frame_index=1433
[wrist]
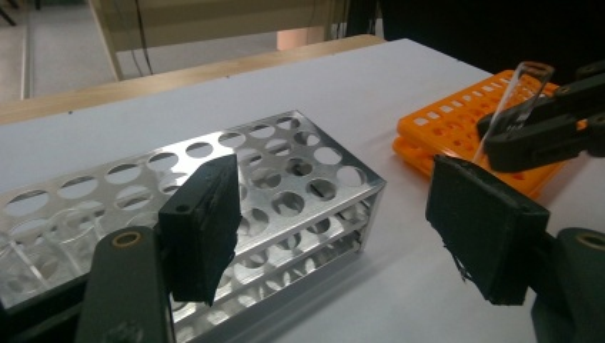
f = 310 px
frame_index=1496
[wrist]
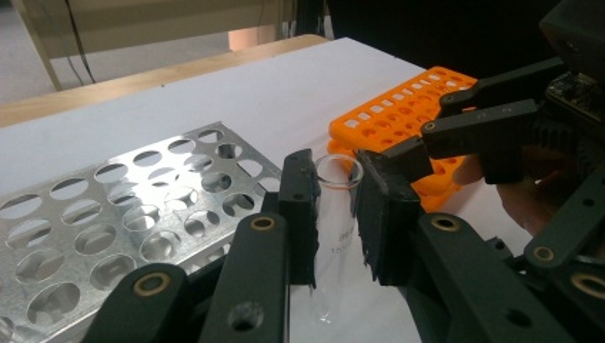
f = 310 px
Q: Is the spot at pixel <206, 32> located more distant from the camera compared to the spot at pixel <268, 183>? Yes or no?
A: Yes
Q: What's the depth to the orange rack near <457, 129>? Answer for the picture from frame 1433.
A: 29.7cm
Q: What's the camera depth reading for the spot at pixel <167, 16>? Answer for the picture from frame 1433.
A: 132.3cm
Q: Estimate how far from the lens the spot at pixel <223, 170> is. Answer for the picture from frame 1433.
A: 9.2cm
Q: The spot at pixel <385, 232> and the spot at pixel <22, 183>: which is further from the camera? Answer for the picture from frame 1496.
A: The spot at pixel <22, 183>
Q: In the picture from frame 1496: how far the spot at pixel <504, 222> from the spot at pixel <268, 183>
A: 23.5cm
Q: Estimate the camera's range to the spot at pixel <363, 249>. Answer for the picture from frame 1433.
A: 23.6cm
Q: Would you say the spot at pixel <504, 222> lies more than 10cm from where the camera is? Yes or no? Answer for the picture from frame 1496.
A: Yes
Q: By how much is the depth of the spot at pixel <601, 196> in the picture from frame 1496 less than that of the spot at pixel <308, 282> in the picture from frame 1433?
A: 11.9cm
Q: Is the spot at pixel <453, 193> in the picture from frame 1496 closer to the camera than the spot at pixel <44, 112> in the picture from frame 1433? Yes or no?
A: Yes
